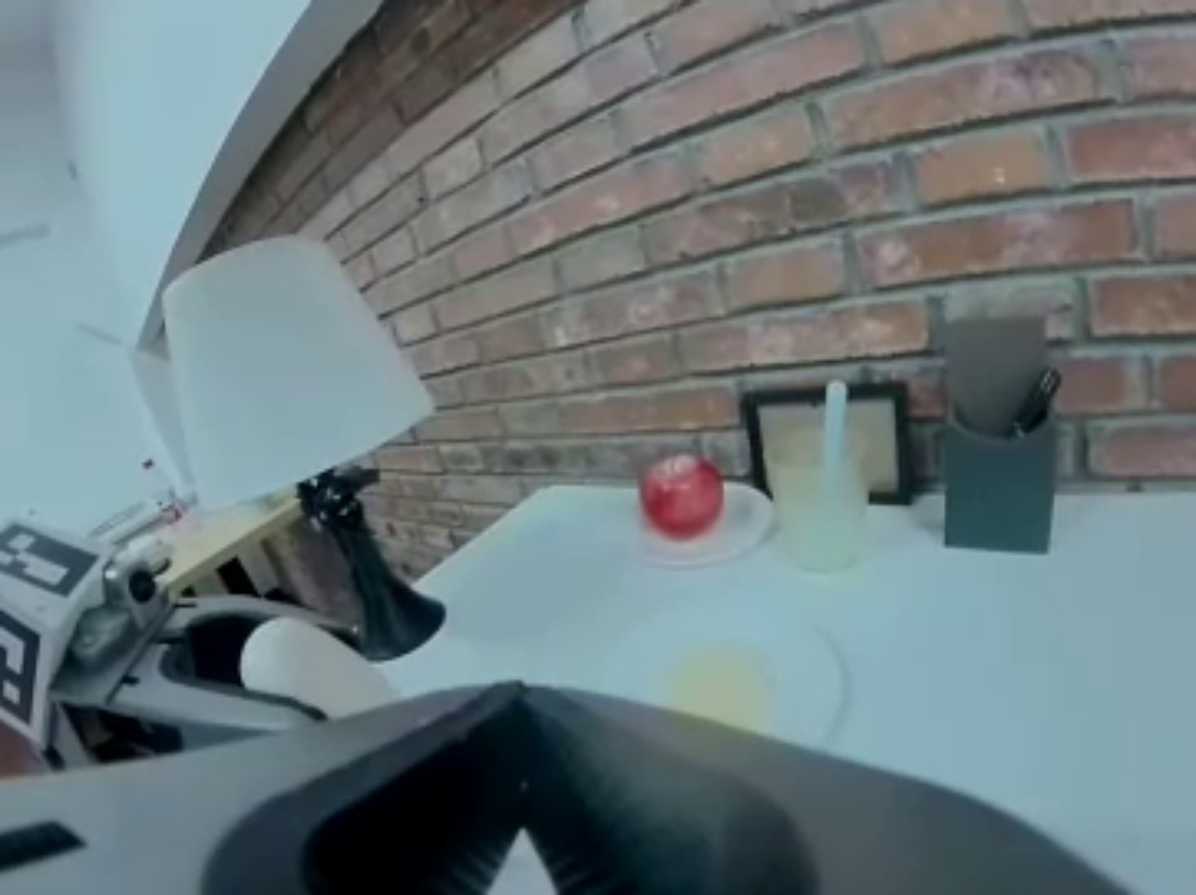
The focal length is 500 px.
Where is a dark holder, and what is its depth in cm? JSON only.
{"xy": [999, 477], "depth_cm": 27.9}
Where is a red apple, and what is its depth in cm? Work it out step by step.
Pixel: (675, 490)
Opposite edges: (680, 454), (680, 539)
Size in the image = 539 - 454 = 85 px
Actual size ≈ 7.4 cm
Depth = focal length * actual size / size in the image = 500 * 7.4 / 85 = 43.5 cm
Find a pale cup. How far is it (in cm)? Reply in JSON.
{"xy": [830, 506], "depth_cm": 32.2}
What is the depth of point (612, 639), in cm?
35.6
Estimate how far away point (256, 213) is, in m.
0.843
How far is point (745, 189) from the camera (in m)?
0.373
